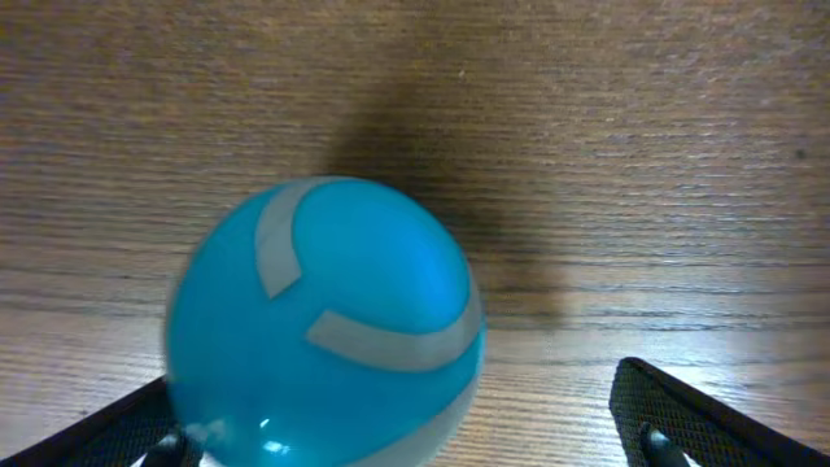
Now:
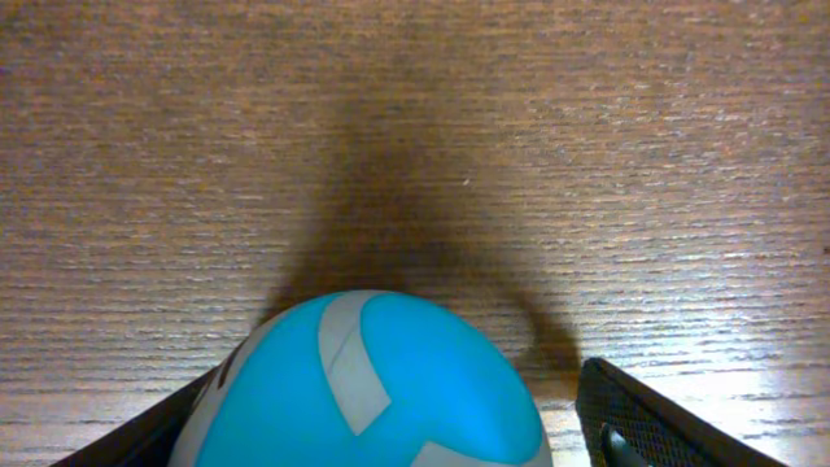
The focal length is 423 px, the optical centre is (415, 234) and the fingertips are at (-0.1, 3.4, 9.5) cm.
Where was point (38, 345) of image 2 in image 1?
[85, 207]
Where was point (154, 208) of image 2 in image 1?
[183, 87]
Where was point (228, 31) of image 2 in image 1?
out of view
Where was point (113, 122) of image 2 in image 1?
[148, 6]
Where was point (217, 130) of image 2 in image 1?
[239, 16]
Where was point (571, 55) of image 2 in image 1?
out of view
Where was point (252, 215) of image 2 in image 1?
[268, 97]
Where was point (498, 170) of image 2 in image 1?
[492, 63]
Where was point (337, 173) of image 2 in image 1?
[344, 60]
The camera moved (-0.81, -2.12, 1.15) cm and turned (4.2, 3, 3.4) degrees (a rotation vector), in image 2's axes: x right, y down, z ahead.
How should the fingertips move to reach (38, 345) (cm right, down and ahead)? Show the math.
Same point in image 1: (85, 207)
Lens distortion: small
With the camera's turn undone = (85, 207) rotated by (-4.2, -3, -3.4) degrees = (48, 259)
Parallax in y = 259 - 345 = -86 px
Pixels from centre = 259 - 234 = 25 px
Depth = (focal length * move down - pixels from centre * move ahead) / parallax = (423 * (-2.12) - 25 * 1.15) / (-86) = (-896.76 - 28.75) / (-86) = -925.51 / (-86) = 10.8 cm
Right of the camera ~ -9.8 cm
Down from the camera ~ 2.9 cm
Offset = (right, down, depth) - fingertips = (-9.8, 2.9, 10.8) - (-0.1, 3.4, 9.5) = (-9.7, -0.5, 1.3) cm
If I closed now, would that point be between the fingertips? no
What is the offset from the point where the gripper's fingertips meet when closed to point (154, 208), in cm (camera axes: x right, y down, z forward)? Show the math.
Same point in image 1: (183, 87)
Lens distortion: small
With the camera's turn undone = (183, 87) rotated by (-4.2, -3, -3.4) degrees = (151, 132)
Parallax in y = 132 - 208 = -76 px
Pixels from centre = 132 - 234 = -102 px
Depth = (focal length * move down - pixels from centre * move ahead) / parallax = (423 * (-2.12) - (-102) * 1.15) / (-76) = (-896.76 - (-117.3)) / (-76) = -779.46 / (-76) = 10.3 cm
Right of the camera = (x - centre x) * depth / focal length = (154 - 415) * 10.3 / 423 = -6.4 cm
Down from the camera = (y - centre y) * depth / focal length = (208 - 234) * 10.3 / 423 = -0.6 cm
Offset = (right, down, depth) - fingertips = (-6.4, -0.6, 10.3) - (-0.1, 3.4, 9.5) = (-6.3, -4.0, 0.8) cm
If I closed now, would that point be between the fingertips? no
